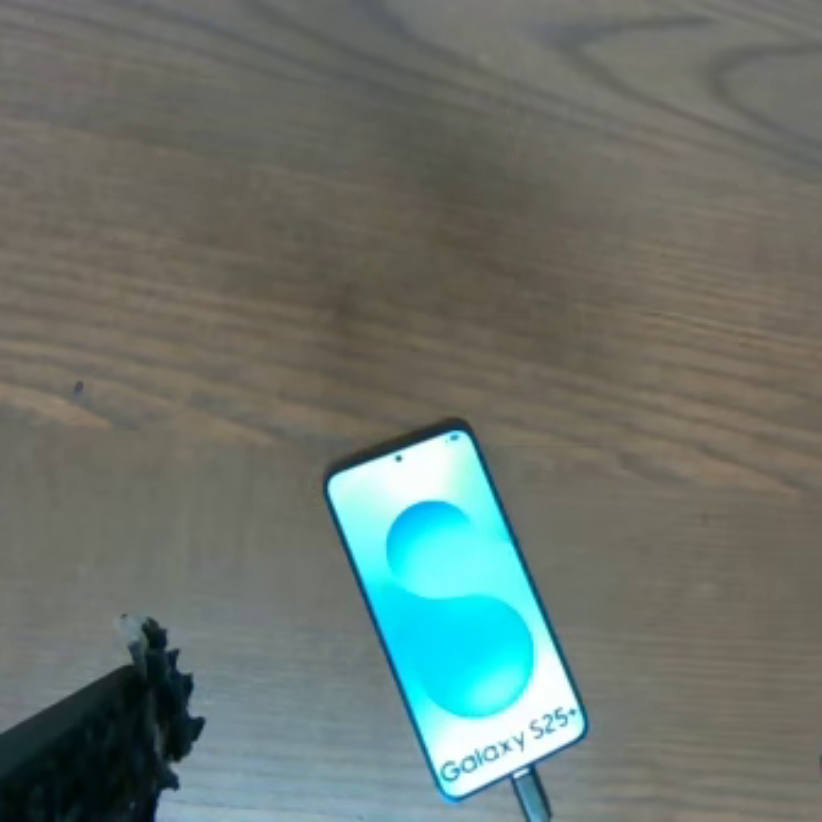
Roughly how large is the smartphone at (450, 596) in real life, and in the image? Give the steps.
Actual size ≈ 16.4 cm
Edges: (388, 440), (519, 770)
Size in the image = √((519 − 388)² + (770 − 440)²) = 355 px
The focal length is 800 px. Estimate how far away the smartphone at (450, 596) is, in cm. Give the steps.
Depth = focal length × actual size ÷ size in the image = 800 × 16.4 ÷ 355 = 37.0 cm
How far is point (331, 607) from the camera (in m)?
0.363
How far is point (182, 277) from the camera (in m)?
0.377
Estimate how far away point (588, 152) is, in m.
0.443
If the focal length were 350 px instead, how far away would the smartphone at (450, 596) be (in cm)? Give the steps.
Depth = focal length × actual size ÷ size in the image = 350 × 16.4 ÷ 355 = 16.2 cm
